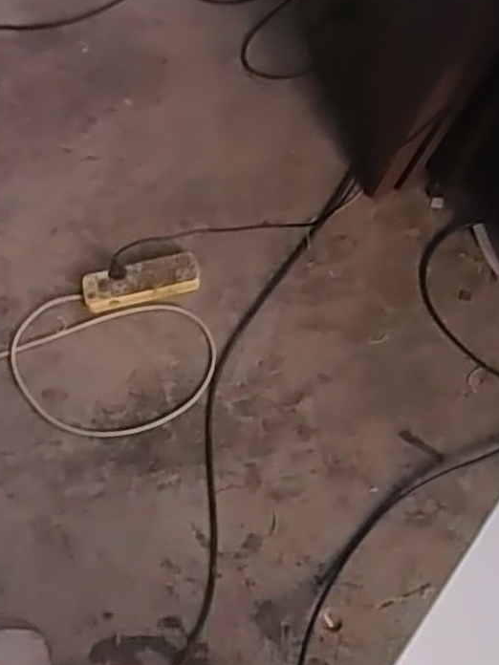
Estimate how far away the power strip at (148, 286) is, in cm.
142.8
